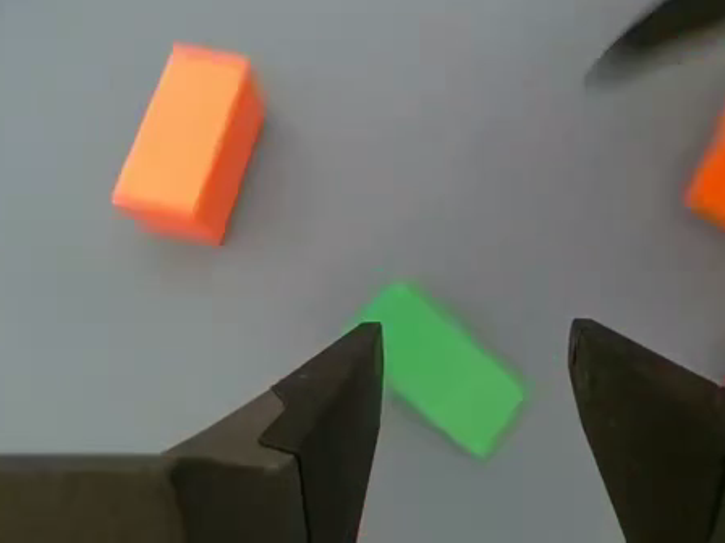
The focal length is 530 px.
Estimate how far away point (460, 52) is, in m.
0.215
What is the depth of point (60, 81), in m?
0.201
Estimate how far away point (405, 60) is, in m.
0.213
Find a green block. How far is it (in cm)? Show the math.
Pixel: (440, 370)
Opposite edges: (368, 307), (506, 429)
Span in the image = √((506 − 368)² + (429 − 307)²) = 184 px
Physical span ≈ 6.0 cm
Depth = focal length × physical span / span in the image = 530 × 6.0 / 184 = 17.3 cm
